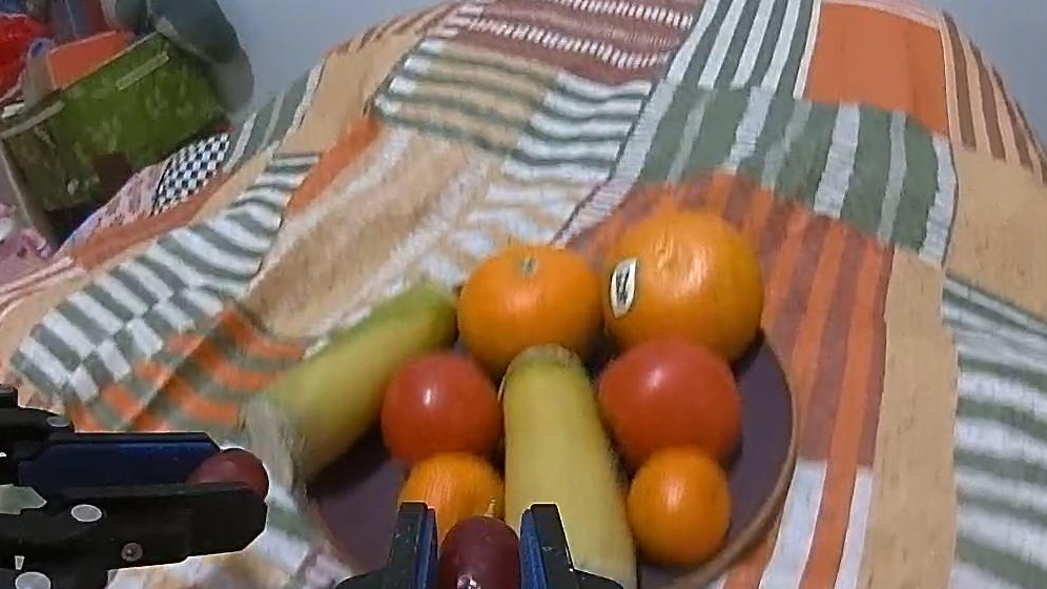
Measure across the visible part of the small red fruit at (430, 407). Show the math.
Actual size ~ 4.3 cm
Edges: (380, 413), (497, 401)
Apparent size = sqrt((497 - 380)**2 + (413 - 401)**2) = 118 px
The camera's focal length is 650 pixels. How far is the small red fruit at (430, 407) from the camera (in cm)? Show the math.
Distance = focal length * actual size / apparent size = 650 * 4.3 / 118 = 23.7 cm
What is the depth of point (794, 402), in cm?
22.0
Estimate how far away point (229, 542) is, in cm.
15.1
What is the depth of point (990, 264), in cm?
28.3
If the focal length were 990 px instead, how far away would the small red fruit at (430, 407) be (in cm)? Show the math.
Distance = focal length * actual size / apparent size = 990 * 4.3 / 118 = 36.1 cm
